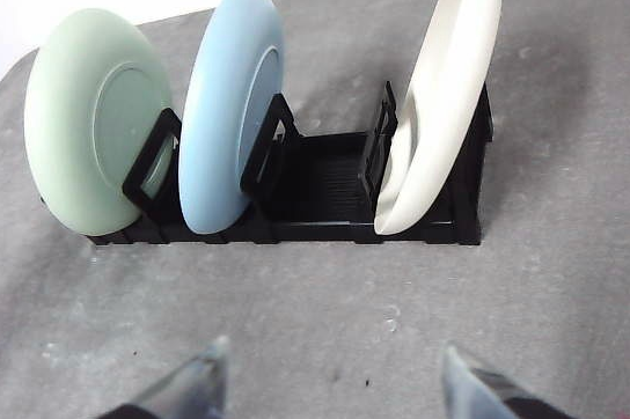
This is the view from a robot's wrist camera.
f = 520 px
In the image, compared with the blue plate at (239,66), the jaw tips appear lower.
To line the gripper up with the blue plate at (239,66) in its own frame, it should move 6.4 cm left and 6.4 cm up.
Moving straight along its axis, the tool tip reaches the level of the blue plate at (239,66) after 25.5 cm.
